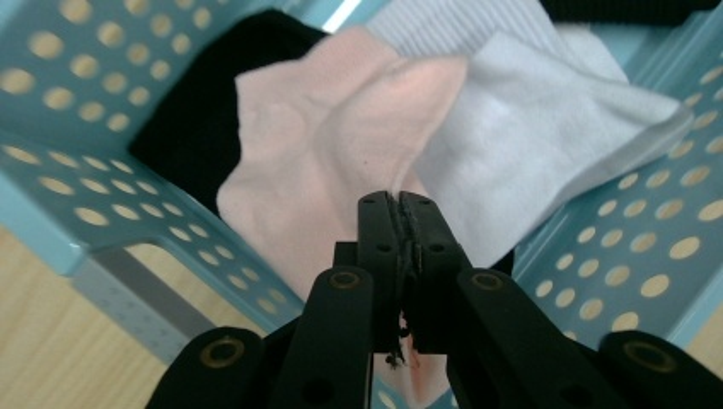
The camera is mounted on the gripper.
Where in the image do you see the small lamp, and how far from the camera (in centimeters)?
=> I can't see the small lamp here.
